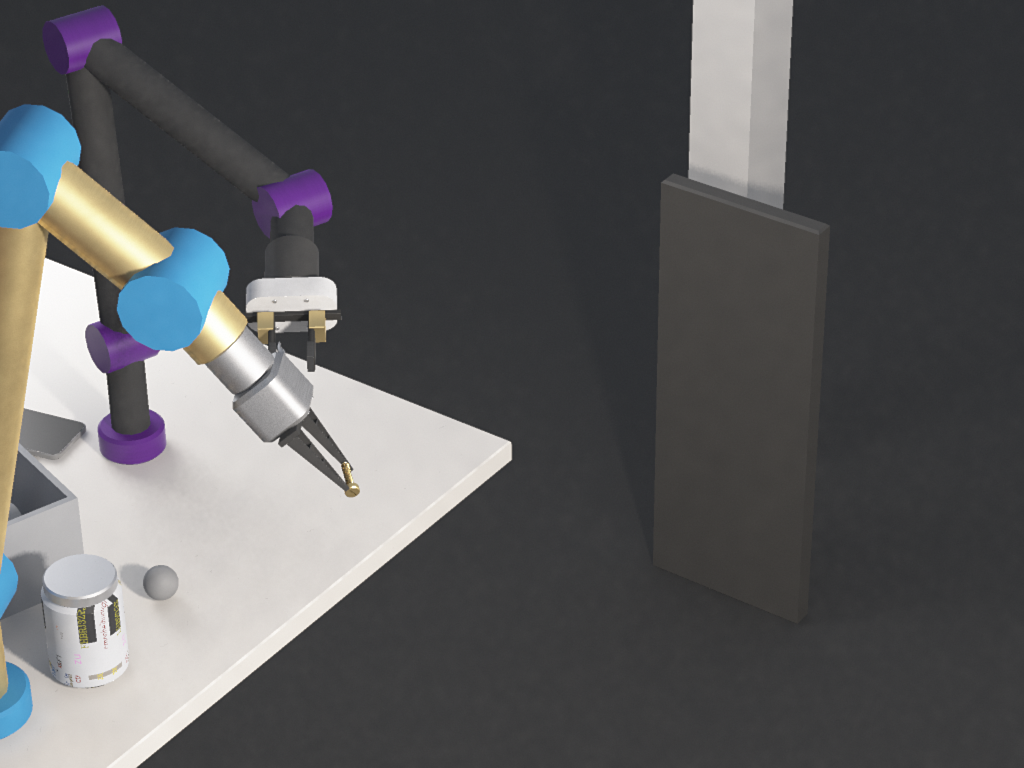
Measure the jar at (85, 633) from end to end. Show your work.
Physical size ≈ 14.5 cm
Endpoints: (77, 554), (92, 687)
Size in the image = sqrt((92 - 77)^2 + (687 - 554)^2) = 134 px
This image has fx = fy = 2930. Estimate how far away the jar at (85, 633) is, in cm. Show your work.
Distance = focal length * physical size / size in the image = 2930 * 14.5 / 134 = 317.1 cm
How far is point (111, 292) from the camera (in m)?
3.42
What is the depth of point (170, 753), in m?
4.40
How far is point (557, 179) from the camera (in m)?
5.84
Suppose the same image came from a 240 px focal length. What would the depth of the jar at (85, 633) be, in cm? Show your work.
Distance = focal length * physical size / size in the image = 240 * 14.5 / 134 = 26.0 cm
